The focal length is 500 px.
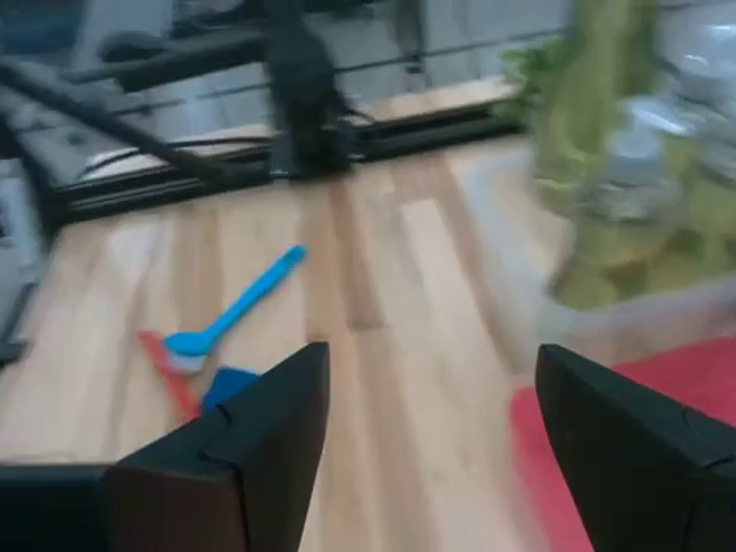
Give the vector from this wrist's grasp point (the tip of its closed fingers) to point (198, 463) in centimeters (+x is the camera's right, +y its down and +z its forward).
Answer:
(-3.4, 0.3, -5.0)

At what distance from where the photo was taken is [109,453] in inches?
15.87

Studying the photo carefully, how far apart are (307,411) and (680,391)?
381mm

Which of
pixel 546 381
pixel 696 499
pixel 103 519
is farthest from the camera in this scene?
pixel 546 381

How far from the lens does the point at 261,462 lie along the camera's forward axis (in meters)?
0.066

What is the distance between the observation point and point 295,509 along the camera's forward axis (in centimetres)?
8.2

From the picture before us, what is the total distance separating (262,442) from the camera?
66 mm

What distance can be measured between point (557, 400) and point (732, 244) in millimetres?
327

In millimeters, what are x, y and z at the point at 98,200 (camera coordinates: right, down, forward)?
(-339, -96, 638)

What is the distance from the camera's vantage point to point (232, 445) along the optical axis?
0.208 feet

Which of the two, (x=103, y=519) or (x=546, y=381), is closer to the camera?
(x=103, y=519)

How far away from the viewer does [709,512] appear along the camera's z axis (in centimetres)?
5.6

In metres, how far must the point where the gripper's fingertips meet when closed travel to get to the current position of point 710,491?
0.059

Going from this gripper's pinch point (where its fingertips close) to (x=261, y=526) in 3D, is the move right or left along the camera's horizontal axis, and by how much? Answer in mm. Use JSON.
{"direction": "left", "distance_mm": 29}

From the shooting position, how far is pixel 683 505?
0.198 ft

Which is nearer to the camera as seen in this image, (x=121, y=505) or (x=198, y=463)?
(x=121, y=505)

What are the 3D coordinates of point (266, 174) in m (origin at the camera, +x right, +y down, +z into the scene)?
(-0.127, -0.127, 0.627)

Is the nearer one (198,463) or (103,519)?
(103,519)

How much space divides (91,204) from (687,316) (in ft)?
2.168

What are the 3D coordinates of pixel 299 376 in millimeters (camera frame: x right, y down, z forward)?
(-12, 18, 87)

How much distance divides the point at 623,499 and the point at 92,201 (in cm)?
69.5

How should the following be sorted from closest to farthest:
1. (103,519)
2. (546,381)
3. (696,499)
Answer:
(103,519), (696,499), (546,381)

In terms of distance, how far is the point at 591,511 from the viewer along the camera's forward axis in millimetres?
83

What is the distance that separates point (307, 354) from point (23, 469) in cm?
6.4

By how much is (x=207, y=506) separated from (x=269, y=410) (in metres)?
0.023

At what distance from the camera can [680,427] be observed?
6.6 centimetres
